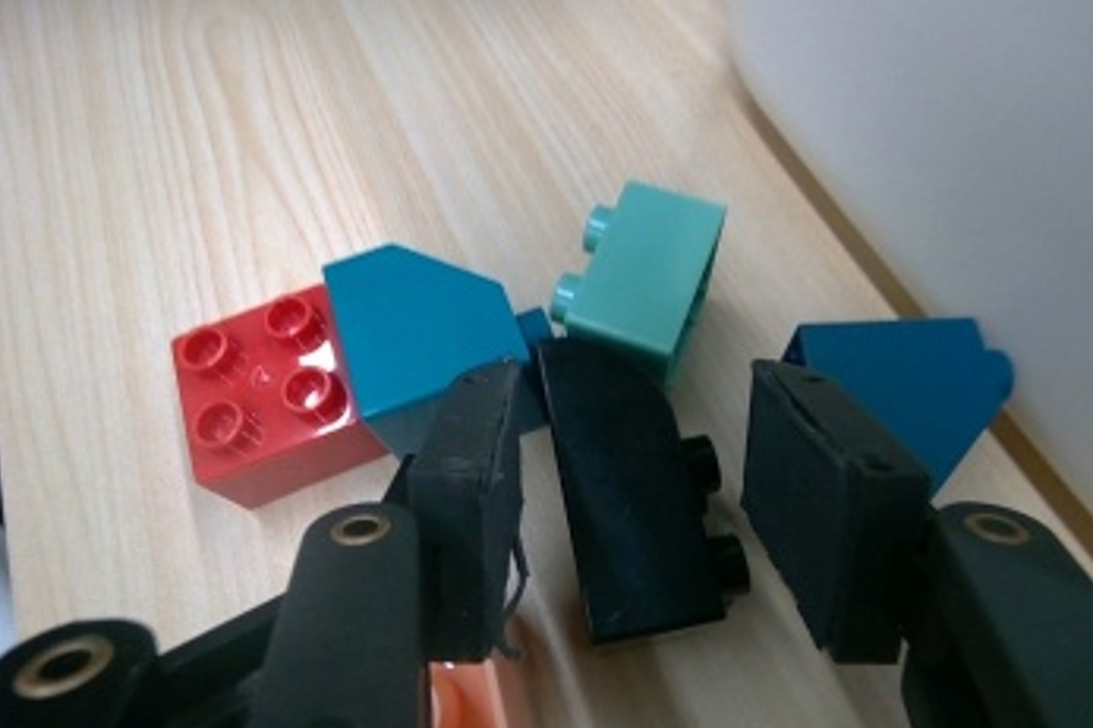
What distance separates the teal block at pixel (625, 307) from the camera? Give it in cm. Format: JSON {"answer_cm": 11.4}
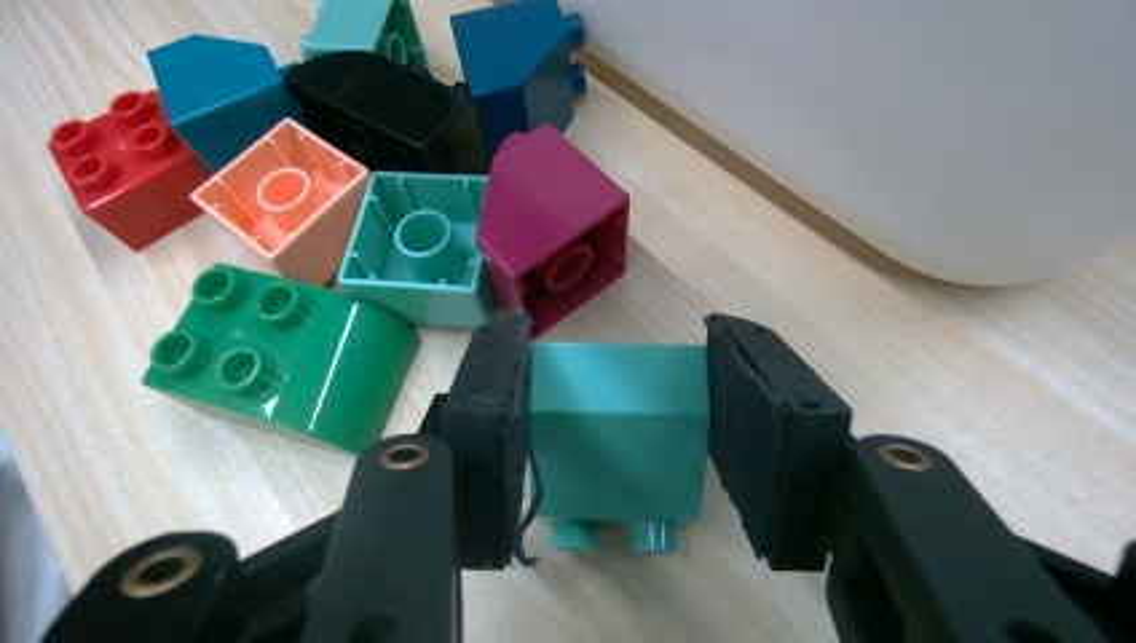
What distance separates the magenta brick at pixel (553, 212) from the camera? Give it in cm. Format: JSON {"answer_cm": 12.1}
